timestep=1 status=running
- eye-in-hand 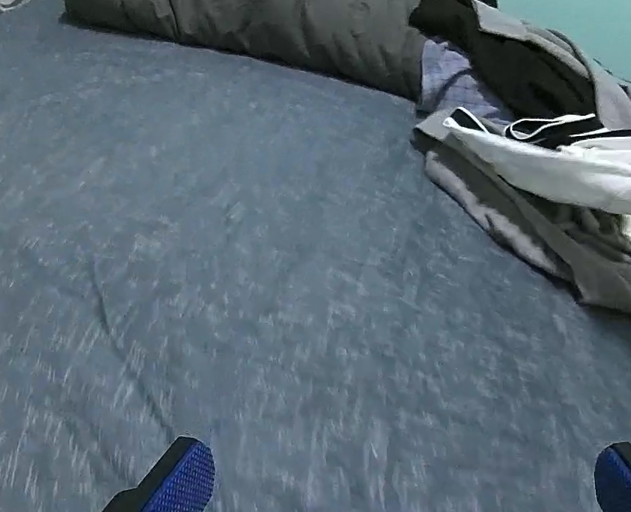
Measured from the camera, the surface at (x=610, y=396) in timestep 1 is 307 millimetres away.
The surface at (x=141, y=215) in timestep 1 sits 345 millimetres from the camera.
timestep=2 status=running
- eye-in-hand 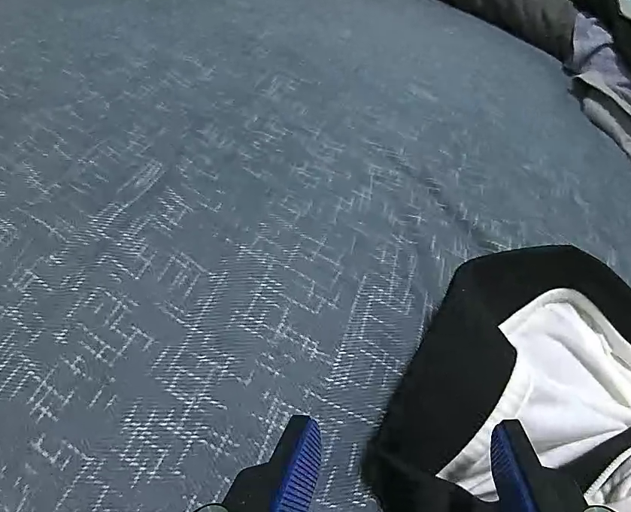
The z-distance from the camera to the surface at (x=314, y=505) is 132 millimetres.
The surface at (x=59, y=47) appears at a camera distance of 270 millimetres.
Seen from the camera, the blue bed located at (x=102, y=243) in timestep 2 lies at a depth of 175 millimetres.
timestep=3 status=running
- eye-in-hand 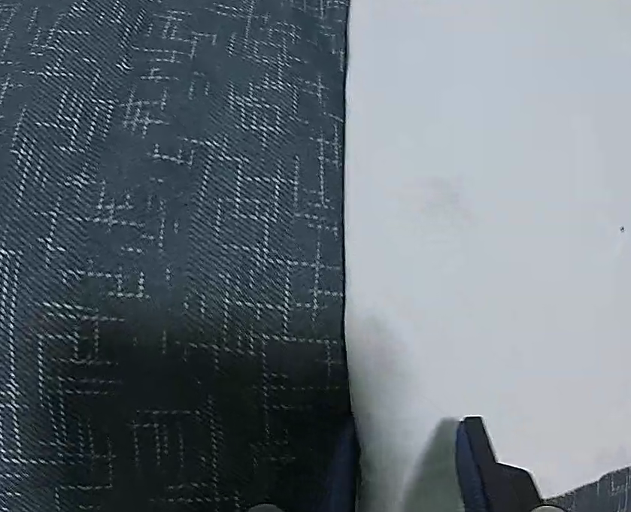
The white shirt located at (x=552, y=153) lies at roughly 179 millimetres from the camera.
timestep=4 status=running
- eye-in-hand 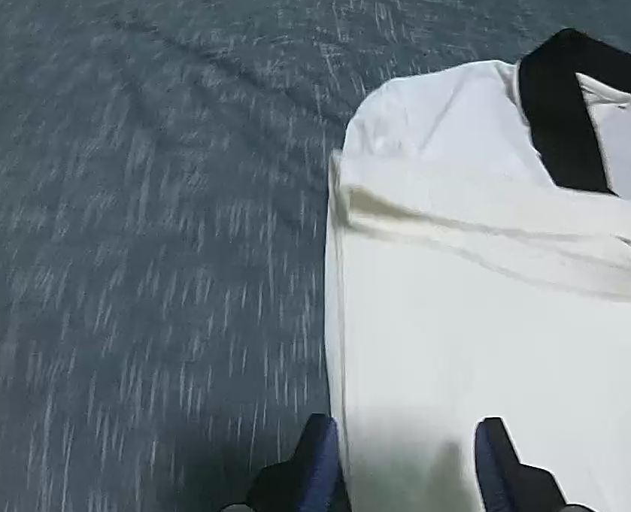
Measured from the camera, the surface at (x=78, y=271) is 160 millimetres away.
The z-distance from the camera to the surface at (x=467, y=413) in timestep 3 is 135 millimetres.
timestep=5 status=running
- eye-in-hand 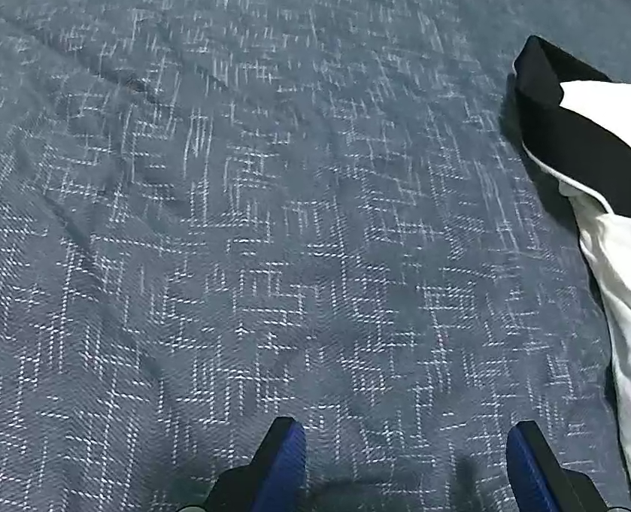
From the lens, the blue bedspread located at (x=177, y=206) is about 183 millimetres away.
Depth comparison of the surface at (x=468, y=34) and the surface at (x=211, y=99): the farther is the surface at (x=468, y=34).
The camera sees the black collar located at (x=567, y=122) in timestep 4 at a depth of 234 millimetres.
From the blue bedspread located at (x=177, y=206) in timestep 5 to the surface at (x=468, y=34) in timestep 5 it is 281 millimetres.
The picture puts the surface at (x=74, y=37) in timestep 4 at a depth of 231 millimetres.
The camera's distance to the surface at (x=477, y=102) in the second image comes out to 399 millimetres.
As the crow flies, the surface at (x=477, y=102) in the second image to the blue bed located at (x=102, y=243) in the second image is 351 millimetres.
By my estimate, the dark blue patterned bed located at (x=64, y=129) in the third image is 118 millimetres from the camera.
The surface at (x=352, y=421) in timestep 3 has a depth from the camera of 119 millimetres.
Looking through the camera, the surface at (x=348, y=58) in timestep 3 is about 163 millimetres away.
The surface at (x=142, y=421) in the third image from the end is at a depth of 108 millimetres.
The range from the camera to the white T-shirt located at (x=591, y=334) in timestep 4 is 178 millimetres.
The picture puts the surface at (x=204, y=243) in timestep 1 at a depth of 337 millimetres.
